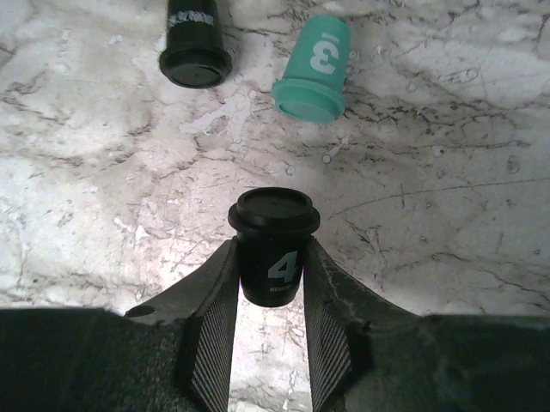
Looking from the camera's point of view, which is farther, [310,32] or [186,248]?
[186,248]

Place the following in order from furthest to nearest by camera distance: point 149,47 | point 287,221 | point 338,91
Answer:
1. point 149,47
2. point 338,91
3. point 287,221

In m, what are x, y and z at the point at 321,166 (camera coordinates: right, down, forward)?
(0.024, -0.022, 0.183)

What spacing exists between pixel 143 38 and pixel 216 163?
8.5cm

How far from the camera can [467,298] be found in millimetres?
177

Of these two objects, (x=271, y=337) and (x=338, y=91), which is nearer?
(x=338, y=91)

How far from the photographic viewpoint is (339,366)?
6.2 cm

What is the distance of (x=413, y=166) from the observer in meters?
0.175

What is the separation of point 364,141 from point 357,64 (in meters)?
0.040

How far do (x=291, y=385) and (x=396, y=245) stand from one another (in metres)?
0.103

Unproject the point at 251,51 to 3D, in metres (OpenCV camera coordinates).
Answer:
(-0.014, -0.085, 0.184)

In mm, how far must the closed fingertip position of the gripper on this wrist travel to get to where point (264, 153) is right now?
62

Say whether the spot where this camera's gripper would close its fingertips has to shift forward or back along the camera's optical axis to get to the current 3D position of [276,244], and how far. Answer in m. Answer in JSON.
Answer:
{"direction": "back", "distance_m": 0.025}

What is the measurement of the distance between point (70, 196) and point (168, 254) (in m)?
0.074

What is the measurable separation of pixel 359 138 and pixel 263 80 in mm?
61

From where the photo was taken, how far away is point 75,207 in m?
0.212

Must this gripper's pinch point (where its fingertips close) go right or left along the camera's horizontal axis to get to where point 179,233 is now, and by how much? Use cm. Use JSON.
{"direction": "left", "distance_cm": 5.3}

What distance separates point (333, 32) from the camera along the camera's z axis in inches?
6.00

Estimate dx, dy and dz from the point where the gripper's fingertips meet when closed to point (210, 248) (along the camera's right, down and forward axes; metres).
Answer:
(-0.034, 0.006, 0.050)

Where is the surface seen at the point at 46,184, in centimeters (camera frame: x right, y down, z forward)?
(-14.7, -1.5, 21.4)

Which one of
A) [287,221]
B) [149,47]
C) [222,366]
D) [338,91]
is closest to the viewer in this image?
[222,366]

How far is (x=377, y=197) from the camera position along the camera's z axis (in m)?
0.180

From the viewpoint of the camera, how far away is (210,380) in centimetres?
7.3

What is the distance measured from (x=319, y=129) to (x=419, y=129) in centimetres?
5.2

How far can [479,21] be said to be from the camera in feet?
0.536

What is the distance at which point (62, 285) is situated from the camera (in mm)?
219

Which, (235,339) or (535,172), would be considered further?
(235,339)
